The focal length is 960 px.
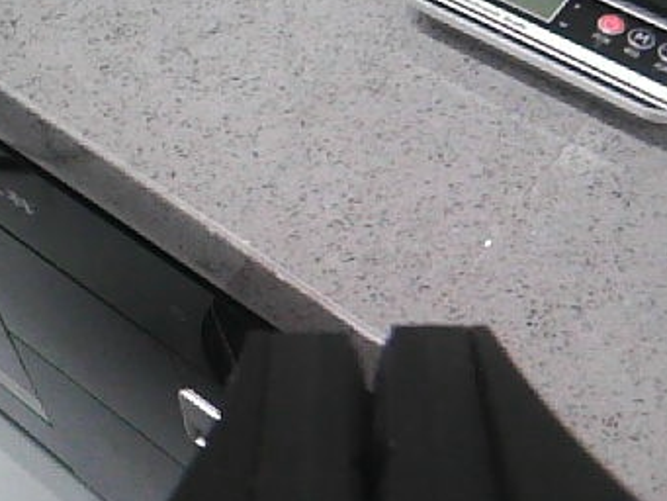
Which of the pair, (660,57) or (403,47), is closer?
(660,57)

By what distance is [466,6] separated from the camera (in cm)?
42.9

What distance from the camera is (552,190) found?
0.399 meters

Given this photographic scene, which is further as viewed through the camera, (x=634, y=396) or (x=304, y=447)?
(x=634, y=396)

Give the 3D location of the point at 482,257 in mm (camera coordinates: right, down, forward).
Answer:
(58, 3, 380)

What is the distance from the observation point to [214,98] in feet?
1.385

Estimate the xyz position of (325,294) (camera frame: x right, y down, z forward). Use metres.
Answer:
(-0.003, 0.016, 0.369)

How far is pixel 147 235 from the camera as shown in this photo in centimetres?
42.5

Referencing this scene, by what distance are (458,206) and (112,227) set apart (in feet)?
0.614

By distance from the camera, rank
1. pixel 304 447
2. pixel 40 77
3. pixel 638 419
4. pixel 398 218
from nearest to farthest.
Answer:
pixel 304 447, pixel 638 419, pixel 398 218, pixel 40 77

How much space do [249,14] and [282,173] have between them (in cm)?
9.8

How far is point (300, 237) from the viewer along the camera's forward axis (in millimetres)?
383

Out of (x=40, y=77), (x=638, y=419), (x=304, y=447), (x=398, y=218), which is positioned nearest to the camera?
(x=304, y=447)

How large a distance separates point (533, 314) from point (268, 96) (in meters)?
0.150

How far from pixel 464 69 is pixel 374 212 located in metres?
0.092

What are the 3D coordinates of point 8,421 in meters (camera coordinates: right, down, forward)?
(-0.412, 0.214, 1.271)

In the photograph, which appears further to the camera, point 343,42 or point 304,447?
point 343,42

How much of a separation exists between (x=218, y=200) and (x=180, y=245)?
1.28 inches

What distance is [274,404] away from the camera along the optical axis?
0.311 feet

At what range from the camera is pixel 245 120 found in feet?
1.363

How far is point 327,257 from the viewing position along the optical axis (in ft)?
1.242

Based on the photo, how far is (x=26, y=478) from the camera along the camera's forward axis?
1.233 m
